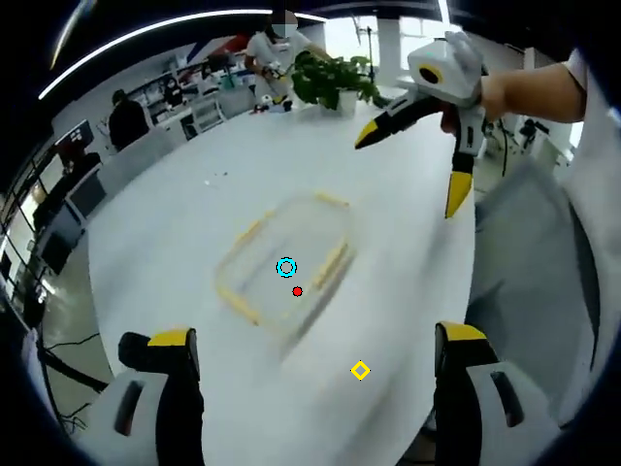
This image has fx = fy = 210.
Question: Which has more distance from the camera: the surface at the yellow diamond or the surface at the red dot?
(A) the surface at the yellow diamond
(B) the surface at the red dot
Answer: B

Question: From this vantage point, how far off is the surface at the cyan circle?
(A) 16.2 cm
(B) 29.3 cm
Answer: B

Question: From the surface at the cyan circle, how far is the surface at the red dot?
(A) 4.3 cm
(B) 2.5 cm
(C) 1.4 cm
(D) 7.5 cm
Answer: A

